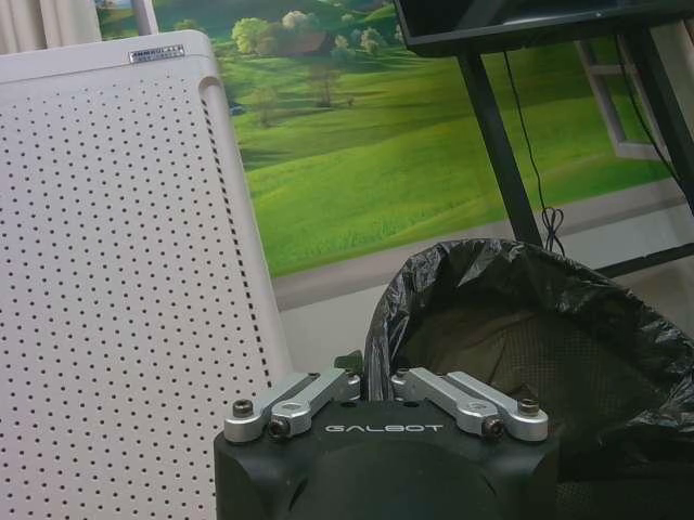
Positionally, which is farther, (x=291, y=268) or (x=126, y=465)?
(x=291, y=268)

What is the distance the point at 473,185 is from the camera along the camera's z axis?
114.7cm

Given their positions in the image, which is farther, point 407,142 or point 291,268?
point 407,142

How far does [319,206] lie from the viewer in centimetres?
108.8

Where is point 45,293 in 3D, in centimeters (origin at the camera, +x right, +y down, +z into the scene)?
(-35.4, 3.3, 49.2)

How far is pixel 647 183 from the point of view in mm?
1213

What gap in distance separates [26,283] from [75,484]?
23.4 cm

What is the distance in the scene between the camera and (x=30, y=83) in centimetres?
53.1

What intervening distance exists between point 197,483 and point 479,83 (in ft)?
3.35

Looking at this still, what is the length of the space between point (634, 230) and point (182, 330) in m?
1.23

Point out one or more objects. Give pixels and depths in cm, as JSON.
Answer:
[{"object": "trash bin", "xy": [542, 347], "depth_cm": 28.2}]

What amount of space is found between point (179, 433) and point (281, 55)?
3.303 ft

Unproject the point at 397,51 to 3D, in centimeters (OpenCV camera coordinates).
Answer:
(13.7, -59.8, 118.5)

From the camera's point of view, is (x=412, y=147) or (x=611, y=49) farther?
(x=611, y=49)

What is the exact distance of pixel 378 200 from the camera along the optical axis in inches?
43.69

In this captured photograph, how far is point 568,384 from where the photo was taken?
27.9 cm

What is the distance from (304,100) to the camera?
44.50 inches

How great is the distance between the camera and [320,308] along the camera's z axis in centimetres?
104.9
